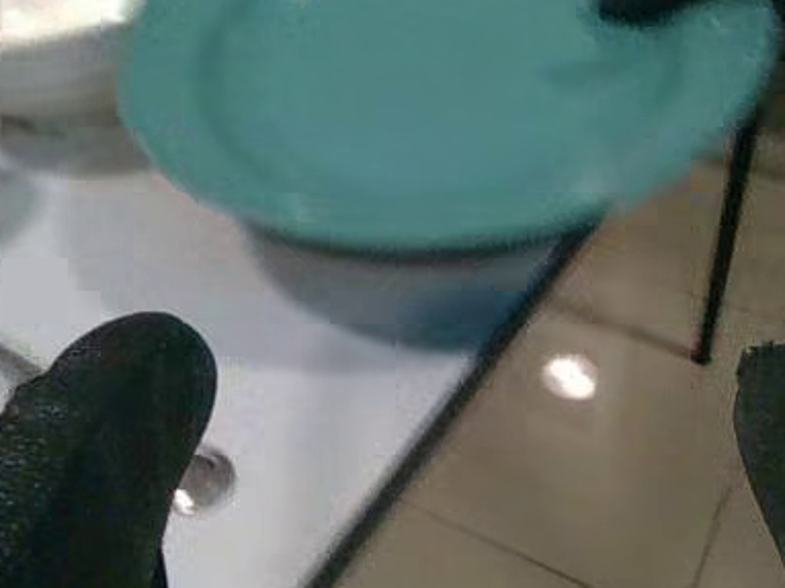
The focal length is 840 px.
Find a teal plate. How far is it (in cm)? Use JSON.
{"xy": [376, 64], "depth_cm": 31.7}
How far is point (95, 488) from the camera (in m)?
0.069
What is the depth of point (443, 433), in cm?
24.8
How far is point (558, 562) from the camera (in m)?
0.910
